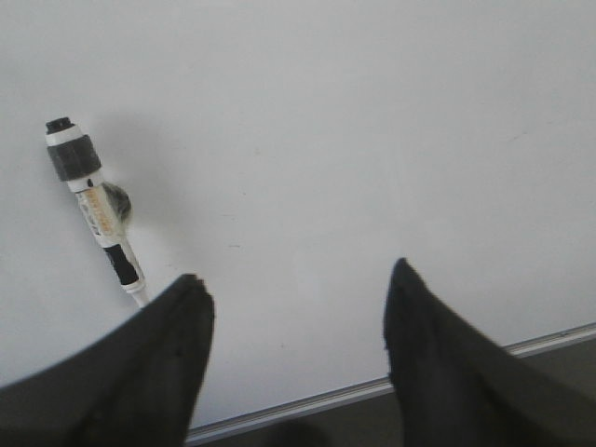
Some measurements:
distance to pixel (238, 387) minus distance to pixel (129, 92) - 10.6 cm
pixel (216, 401) camera distance - 39.2 cm
depth to pixel (17, 289) - 31.9 cm
foreground pick, pixel (183, 264) vs pixel (289, 403) - pixel (183, 264)
Euclidean pixel (129, 92)–pixel (289, 403) - 29.0 cm
pixel (528, 119) z-depth - 32.9 cm
3D dist pixel (216, 401) to pixel (238, 387) - 2.3 cm
